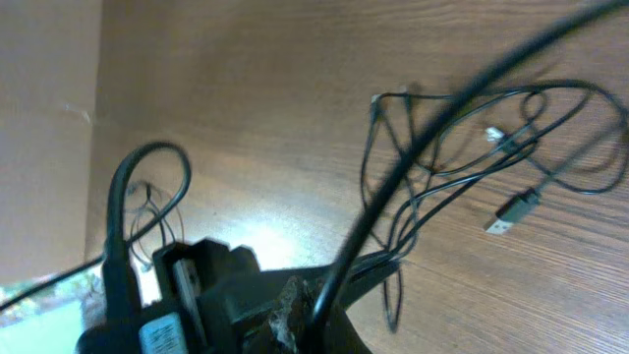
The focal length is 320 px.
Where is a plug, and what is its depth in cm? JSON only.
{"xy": [523, 203], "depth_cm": 26.5}
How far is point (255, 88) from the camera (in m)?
0.454
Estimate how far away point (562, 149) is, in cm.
25.0
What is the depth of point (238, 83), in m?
0.476
